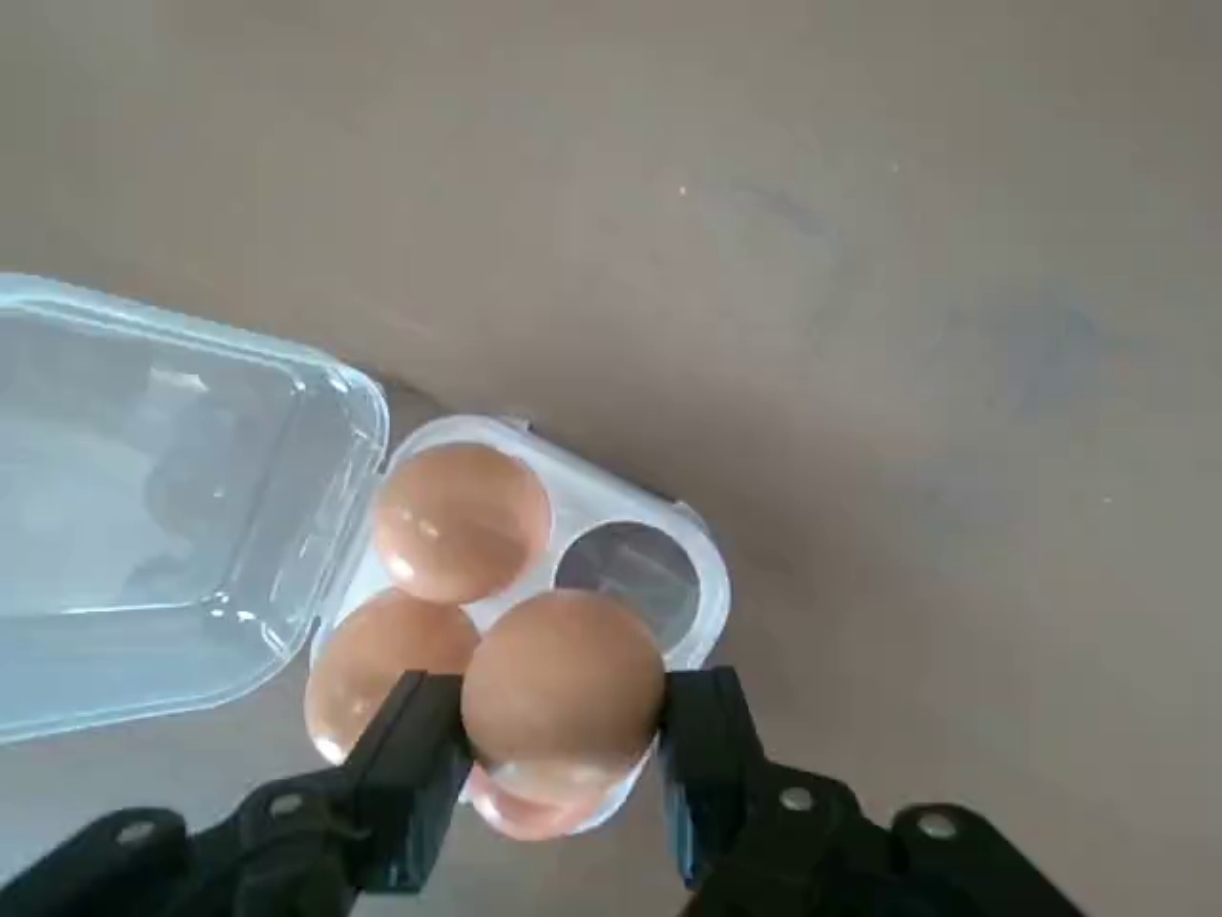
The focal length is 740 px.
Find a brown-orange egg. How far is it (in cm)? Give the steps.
Position in the image: (562, 686)
Edges: (563, 591), (563, 805)
Span in pixels = 805 - 591 = 214 px
Physical span ~ 3.6 cm
Depth = focal length * physical span / span in pixels = 740 * 3.6 / 214 = 12.4 cm
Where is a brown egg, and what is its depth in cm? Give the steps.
Position in the image: (461, 511)
Edges: (375, 523), (550, 523)
Span in pixels = 550 - 375 = 175 px
Physical span ~ 4.6 cm
Depth = focal length * physical span / span in pixels = 740 * 4.6 / 175 = 19.5 cm
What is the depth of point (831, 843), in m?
0.090
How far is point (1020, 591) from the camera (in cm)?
22.5
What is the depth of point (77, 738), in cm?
26.7
